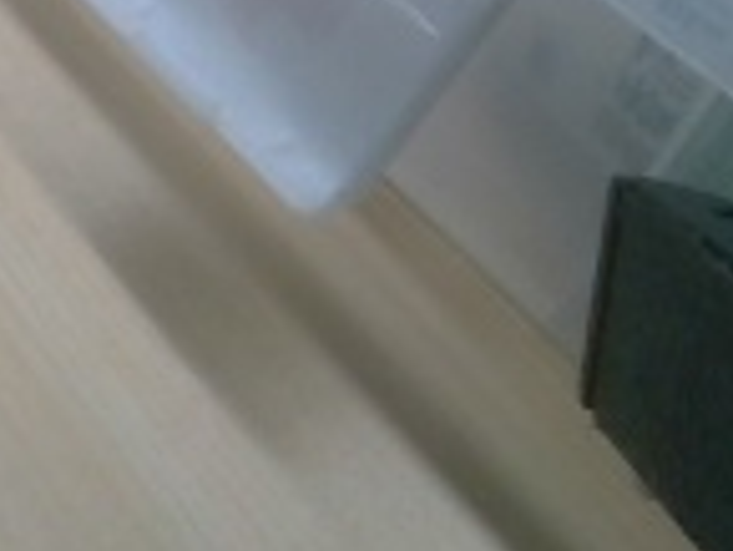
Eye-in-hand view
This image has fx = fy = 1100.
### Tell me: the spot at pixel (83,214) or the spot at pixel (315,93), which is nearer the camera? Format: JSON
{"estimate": "spot at pixel (315,93)"}

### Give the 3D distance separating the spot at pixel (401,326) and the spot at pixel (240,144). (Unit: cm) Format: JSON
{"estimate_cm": 6.3}

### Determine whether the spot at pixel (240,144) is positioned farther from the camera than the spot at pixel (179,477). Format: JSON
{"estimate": false}

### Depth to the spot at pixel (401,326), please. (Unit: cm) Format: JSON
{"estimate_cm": 21.9}

